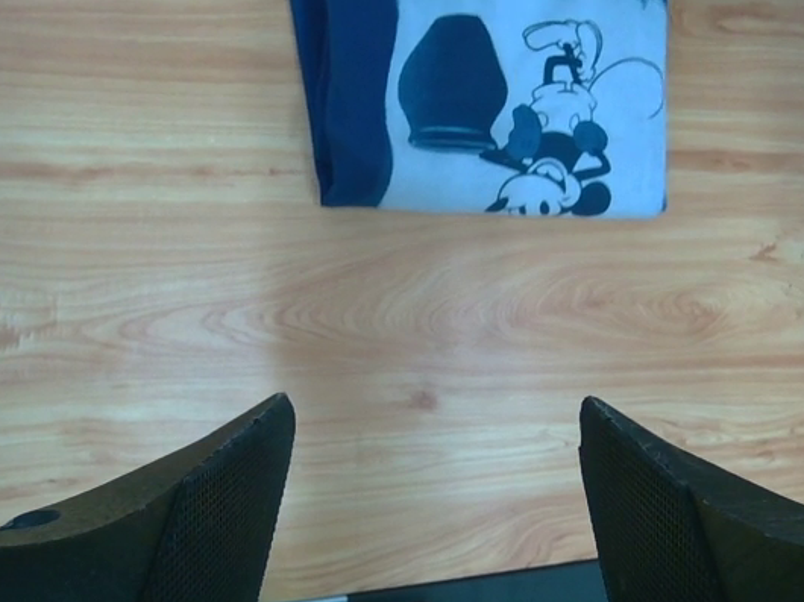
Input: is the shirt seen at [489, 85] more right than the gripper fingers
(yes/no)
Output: yes
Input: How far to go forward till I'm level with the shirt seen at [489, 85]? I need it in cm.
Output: 22.5 cm
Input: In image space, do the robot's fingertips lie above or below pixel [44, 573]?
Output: above
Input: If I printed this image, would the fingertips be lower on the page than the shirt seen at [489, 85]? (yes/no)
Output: yes
